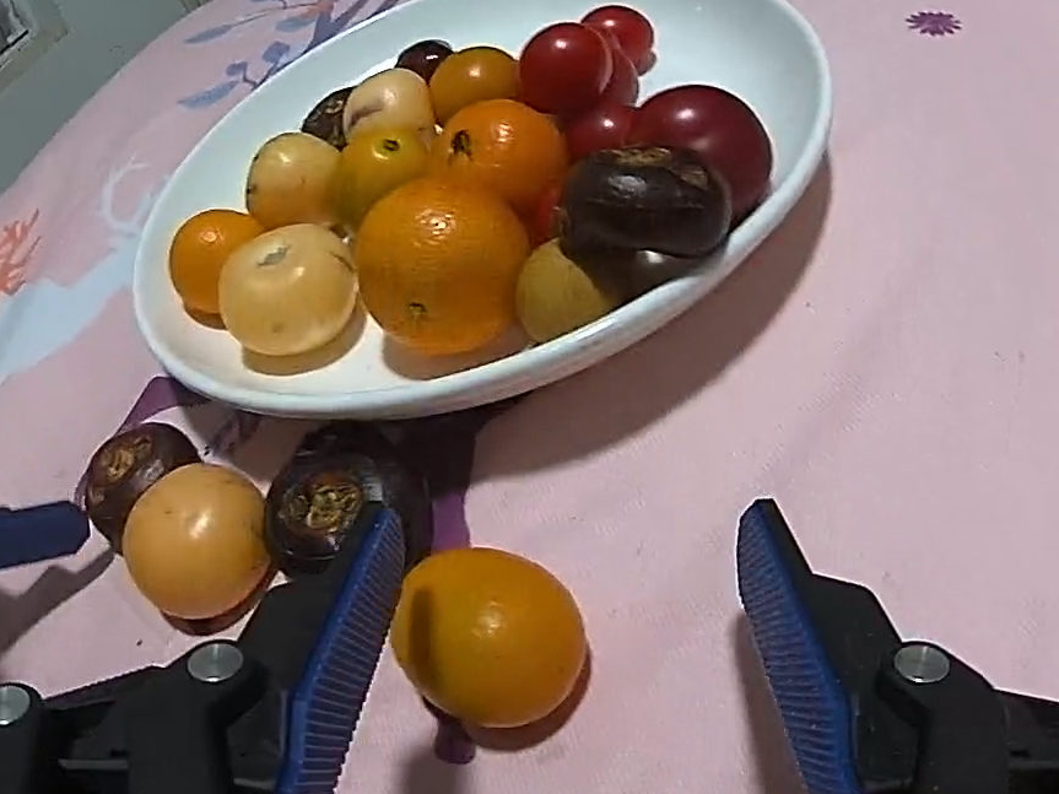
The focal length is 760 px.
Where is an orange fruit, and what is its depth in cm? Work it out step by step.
Pixel: (442, 250)
Edges: (417, 352), (456, 182)
Apparent size = √((456 - 417)² + (352 - 182)²) = 174 px
Actual size ≈ 4.5 cm
Distance from the camera = focal length · actual size / apparent size = 760 · 4.5 / 174 = 19.7 cm
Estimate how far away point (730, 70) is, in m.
0.268
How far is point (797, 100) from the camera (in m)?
0.223
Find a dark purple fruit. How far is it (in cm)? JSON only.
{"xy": [149, 450], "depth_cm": 20.1}
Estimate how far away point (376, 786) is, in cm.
14.0
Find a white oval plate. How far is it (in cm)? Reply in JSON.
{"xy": [735, 34], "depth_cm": 27.0}
